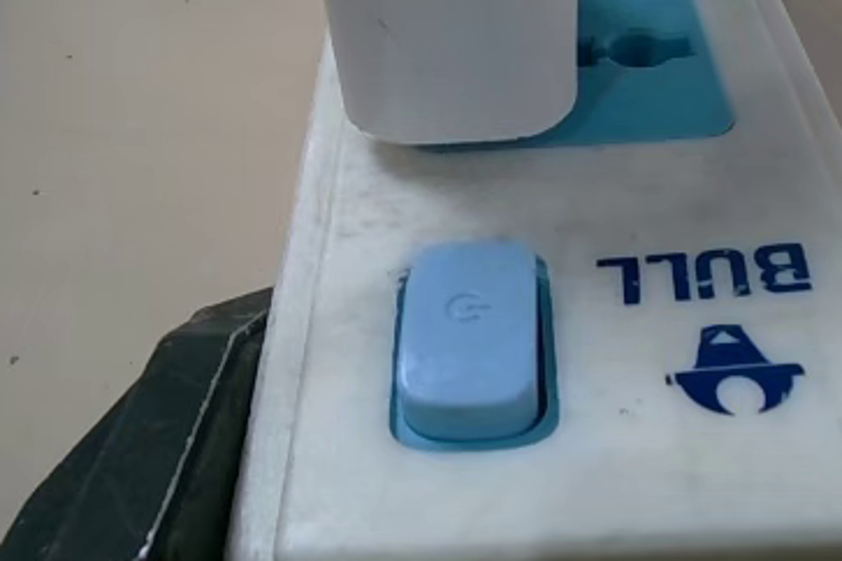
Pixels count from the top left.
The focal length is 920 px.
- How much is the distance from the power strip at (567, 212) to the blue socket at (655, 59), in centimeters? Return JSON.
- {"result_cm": 3.0}
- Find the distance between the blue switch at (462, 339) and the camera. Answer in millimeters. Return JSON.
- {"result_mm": 68}
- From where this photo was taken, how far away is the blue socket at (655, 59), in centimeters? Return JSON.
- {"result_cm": 10.2}
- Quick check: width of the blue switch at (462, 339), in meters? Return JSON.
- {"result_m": 0.011}
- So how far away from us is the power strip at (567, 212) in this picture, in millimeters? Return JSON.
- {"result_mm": 81}
